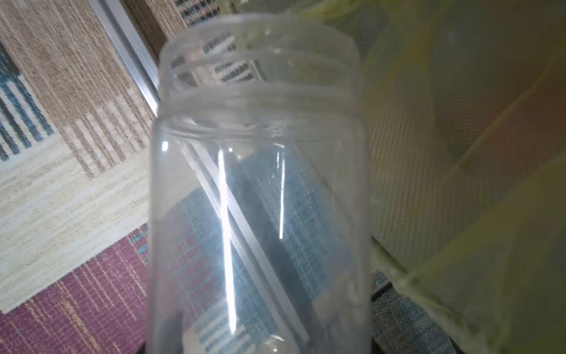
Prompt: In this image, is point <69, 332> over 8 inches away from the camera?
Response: Yep

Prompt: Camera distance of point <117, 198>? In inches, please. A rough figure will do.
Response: 12 inches

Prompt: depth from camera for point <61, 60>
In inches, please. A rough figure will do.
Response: 10 inches

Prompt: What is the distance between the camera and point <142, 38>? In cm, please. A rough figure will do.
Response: 28 centimetres

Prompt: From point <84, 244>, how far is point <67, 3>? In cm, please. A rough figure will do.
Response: 27 centimetres

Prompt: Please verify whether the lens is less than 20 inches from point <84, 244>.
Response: Yep

